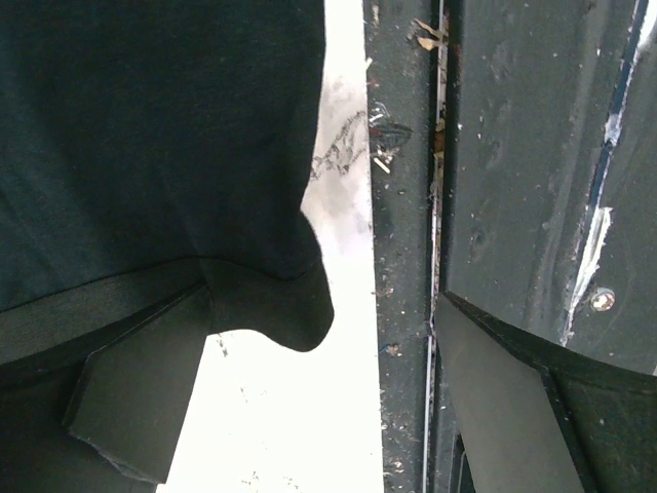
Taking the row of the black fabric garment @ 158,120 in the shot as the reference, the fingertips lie below it.
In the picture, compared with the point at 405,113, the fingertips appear lower.
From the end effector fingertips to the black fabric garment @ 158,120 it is 7.9cm.
